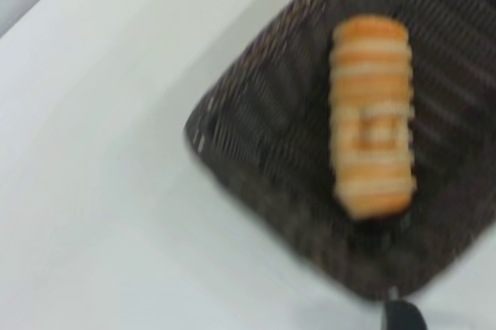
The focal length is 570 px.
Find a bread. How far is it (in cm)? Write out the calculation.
Location: (372, 117)
Edge pixels: (330, 118), (412, 116)
Span in the image = sqrt((412 - 330)**2 + (118 - 116)**2) = 82 px
Physical span ~ 6.1 cm
Depth = focal length * physical span / span in the image = 570 * 6.1 / 82 = 42.4 cm
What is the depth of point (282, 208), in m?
0.378
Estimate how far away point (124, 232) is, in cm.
47.6
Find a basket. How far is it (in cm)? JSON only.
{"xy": [253, 158], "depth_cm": 44.9}
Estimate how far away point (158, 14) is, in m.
0.506
